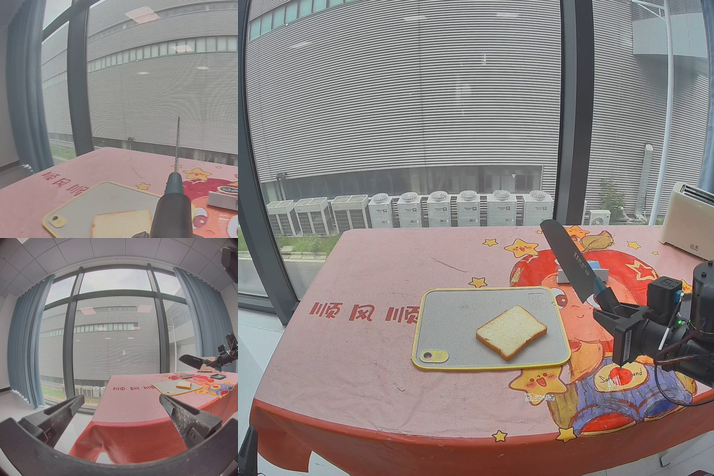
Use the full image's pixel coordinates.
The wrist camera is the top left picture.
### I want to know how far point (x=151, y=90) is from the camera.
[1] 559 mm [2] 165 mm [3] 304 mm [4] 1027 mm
[4]

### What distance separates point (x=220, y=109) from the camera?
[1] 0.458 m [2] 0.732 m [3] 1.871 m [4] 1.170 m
[2]

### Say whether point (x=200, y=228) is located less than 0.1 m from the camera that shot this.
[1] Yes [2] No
[2]

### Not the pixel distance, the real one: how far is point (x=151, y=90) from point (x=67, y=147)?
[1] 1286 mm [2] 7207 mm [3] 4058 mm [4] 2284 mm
[1]

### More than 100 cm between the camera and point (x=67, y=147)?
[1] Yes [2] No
[1]

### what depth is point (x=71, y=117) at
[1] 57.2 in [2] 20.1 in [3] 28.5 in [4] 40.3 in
[1]

